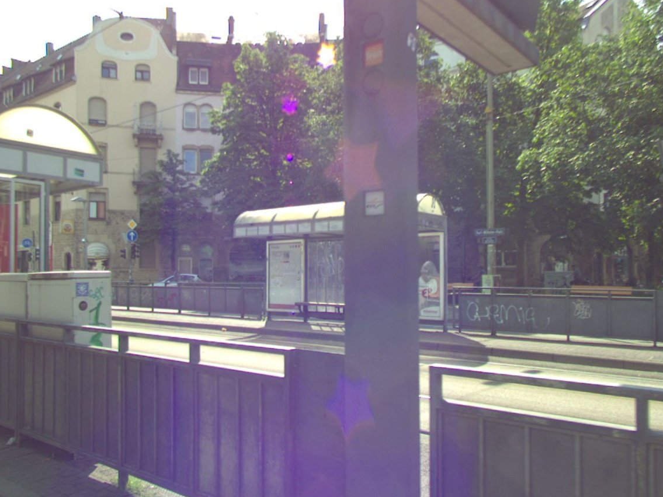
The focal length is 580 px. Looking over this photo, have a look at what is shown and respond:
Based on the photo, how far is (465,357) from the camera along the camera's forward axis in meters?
9.99

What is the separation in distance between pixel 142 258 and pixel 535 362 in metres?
38.0

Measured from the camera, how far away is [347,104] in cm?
245

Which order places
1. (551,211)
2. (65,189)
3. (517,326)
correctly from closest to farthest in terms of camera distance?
1. (65,189)
2. (517,326)
3. (551,211)

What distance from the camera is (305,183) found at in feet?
97.4

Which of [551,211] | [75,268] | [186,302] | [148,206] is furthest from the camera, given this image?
[148,206]

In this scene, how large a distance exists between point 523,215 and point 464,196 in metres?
2.93

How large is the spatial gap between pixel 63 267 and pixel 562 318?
379 inches

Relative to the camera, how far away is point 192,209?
133 ft

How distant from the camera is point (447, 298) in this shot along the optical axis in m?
12.7

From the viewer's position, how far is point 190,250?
44.0 meters

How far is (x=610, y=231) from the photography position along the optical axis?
2348 cm

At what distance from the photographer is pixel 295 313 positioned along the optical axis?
1515 centimetres

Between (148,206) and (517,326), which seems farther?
(148,206)

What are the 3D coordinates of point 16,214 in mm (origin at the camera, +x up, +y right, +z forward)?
(320, -3053, 5418)

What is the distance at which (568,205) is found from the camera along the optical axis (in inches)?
931

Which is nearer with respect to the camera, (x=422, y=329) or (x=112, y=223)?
(x=422, y=329)

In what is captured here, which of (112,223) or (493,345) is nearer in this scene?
(493,345)

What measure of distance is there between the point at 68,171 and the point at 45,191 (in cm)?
120

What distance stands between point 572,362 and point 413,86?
8238 millimetres

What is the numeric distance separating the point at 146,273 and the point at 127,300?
23880mm

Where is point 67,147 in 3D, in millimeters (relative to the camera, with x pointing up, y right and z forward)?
(1003, -2691, 5758)

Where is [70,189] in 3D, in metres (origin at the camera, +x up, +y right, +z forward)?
(0.66, -2.97, 6.43)
